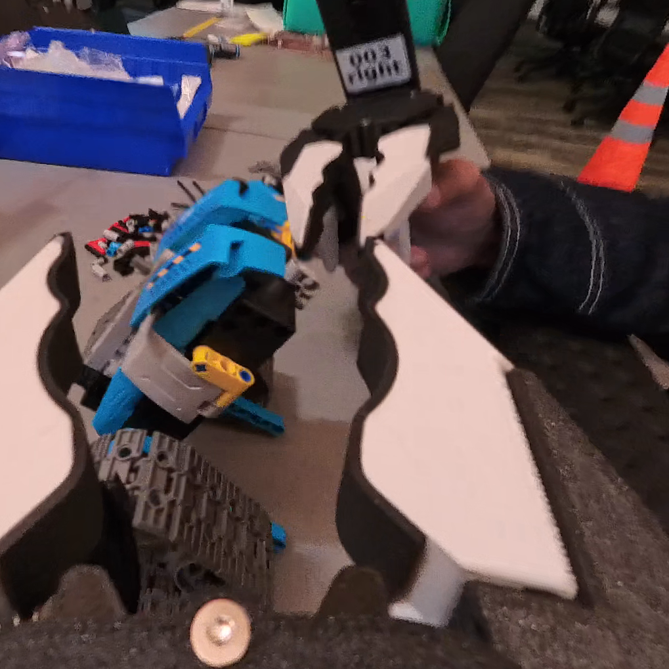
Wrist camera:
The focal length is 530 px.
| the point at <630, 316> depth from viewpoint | 409 millimeters |
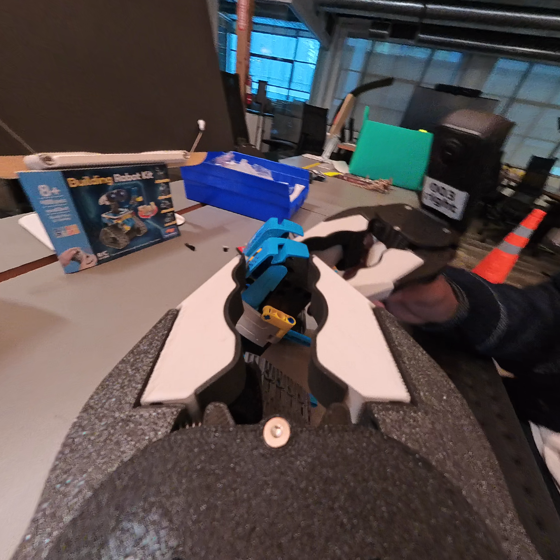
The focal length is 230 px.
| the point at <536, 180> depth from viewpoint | 2653 millimeters |
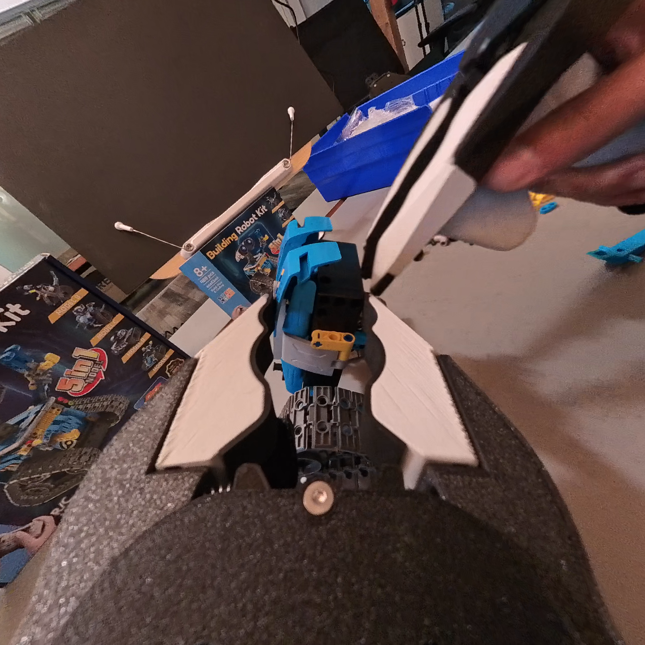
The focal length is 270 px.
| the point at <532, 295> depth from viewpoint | 225 millimeters |
